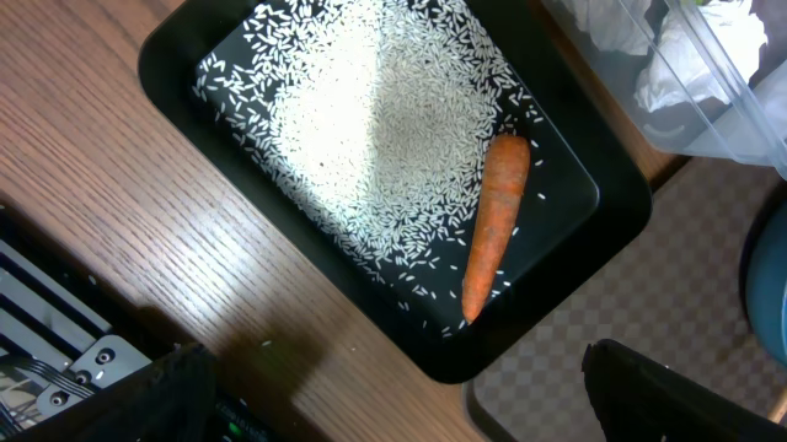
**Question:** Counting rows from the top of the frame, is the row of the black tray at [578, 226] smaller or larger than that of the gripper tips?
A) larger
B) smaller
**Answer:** B

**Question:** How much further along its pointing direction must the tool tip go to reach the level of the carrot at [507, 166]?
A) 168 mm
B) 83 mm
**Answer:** A

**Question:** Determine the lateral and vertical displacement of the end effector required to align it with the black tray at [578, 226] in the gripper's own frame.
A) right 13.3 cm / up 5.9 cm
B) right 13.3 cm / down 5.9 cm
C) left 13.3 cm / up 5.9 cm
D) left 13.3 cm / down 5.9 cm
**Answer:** B

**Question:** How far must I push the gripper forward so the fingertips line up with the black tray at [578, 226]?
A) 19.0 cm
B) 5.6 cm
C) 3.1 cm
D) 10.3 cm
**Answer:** A

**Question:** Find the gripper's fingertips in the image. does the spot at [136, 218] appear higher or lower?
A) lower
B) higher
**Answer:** B

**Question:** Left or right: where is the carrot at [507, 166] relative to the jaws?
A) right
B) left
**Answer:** A

